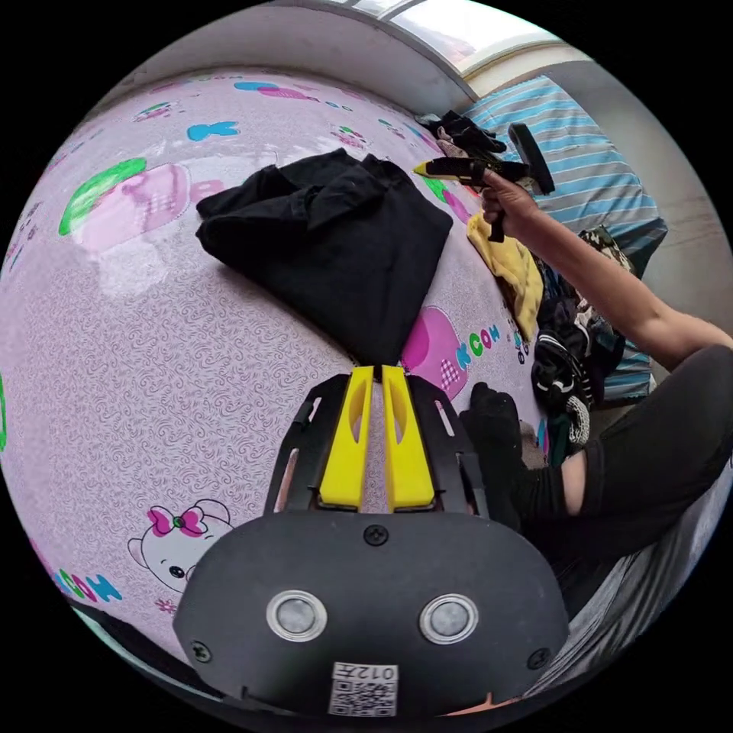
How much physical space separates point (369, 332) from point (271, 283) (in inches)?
3.58

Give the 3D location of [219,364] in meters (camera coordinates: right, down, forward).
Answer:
(-0.103, -0.005, 0.128)

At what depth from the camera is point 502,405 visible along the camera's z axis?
0.181 metres

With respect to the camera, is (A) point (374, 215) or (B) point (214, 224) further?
(A) point (374, 215)

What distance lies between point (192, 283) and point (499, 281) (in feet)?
1.881

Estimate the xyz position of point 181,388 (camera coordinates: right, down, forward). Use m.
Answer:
(-0.125, 0.011, 0.111)

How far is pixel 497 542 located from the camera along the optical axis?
0.041 m

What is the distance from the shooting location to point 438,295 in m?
0.278

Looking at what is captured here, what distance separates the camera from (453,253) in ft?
1.110

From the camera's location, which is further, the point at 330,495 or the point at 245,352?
the point at 245,352

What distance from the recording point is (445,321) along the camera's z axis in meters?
0.274

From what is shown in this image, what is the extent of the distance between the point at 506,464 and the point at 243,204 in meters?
0.340

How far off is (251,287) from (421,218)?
26.2cm

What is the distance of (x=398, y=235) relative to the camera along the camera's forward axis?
231 mm

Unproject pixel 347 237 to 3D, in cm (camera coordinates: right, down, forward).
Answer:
(-2.1, -13.1, 18.7)

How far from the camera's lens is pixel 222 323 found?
13.3 cm

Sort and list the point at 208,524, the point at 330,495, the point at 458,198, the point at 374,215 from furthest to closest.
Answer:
the point at 458,198 > the point at 374,215 > the point at 208,524 > the point at 330,495

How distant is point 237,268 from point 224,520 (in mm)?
187

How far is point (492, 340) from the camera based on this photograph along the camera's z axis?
349 millimetres

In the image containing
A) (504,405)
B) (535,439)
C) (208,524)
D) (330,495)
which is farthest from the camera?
(535,439)

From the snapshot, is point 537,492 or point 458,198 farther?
point 458,198

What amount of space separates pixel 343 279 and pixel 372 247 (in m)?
0.058

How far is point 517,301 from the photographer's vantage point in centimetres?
41.8
